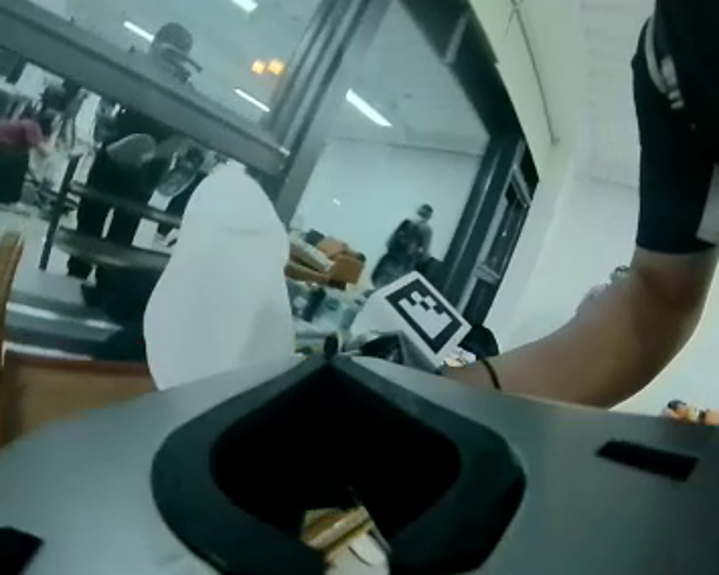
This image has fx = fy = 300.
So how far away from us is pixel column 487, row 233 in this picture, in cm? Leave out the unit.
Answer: 213.0
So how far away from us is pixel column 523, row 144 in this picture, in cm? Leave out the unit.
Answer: 202.0
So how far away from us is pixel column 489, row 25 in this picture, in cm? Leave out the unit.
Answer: 109.9
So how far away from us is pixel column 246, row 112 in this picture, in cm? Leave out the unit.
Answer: 69.2
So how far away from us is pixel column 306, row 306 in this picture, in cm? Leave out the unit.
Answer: 169.5
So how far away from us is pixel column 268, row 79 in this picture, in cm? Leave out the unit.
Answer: 69.0
